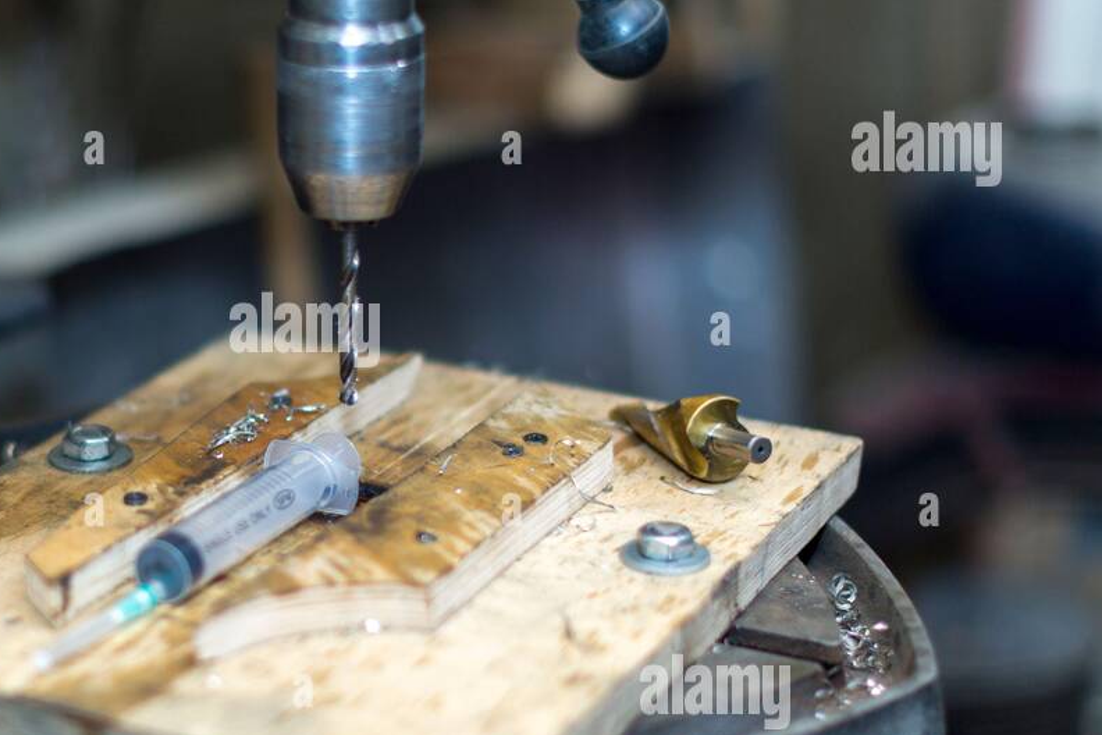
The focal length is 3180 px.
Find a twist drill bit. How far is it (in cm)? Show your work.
Pixel: (351, 313)
Opposite edges: (348, 404), (351, 228)
Span in pixels = √((351 - 348)² + (404 - 228)²) = 176 px
Real span ≈ 6.4 cm
Distance = focal length × real span / span in pixels = 3180 × 6.4 / 176 = 115.6 cm
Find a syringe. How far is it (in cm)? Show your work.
Pixel: (227, 535)
Opposite edges: (35, 664), (354, 447)
Span in pixels = √((354 - 35)² + (664 - 447)²) = 386 px
Real span ≈ 13.2 cm
Distance = focal length × real span / span in pixels = 3180 × 13.2 / 386 = 108.7 cm
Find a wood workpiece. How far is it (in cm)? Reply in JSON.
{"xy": [333, 691], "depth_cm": 100.1}
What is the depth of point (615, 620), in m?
1.049
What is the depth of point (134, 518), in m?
1.093
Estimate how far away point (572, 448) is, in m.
1.148
